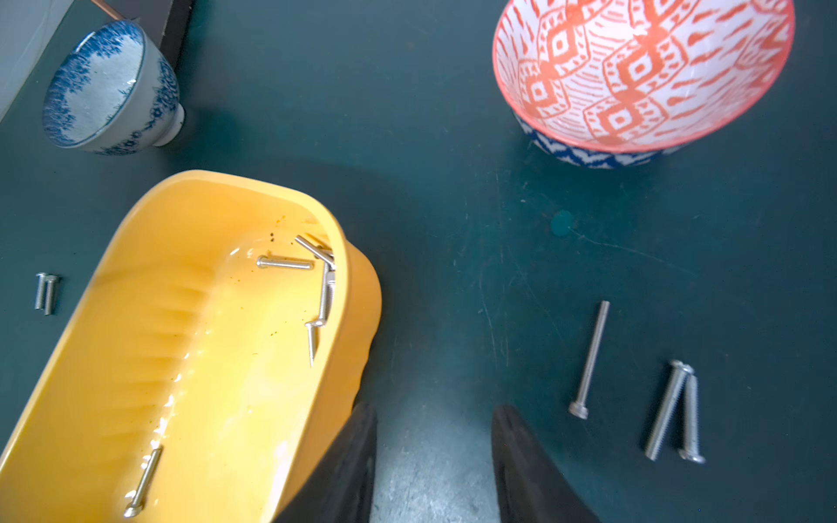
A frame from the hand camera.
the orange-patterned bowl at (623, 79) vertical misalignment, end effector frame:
0.098 m up
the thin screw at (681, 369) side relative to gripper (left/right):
right
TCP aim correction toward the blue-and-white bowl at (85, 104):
0.326 m to the left and 0.084 m up
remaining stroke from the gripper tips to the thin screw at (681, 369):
0.040 m
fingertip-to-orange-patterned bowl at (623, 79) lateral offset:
0.118 m to the right
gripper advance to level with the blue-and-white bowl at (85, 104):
0.244 m
